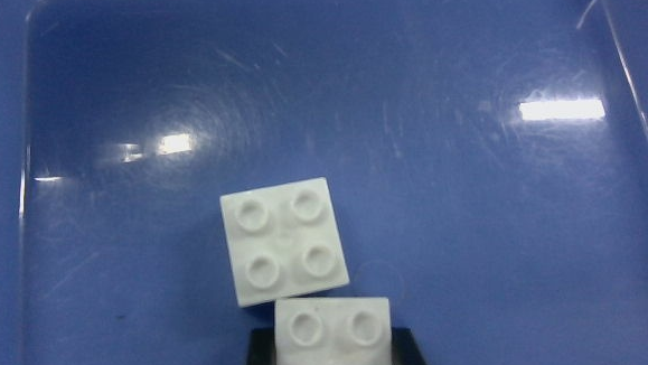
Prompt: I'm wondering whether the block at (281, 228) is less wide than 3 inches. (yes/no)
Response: yes

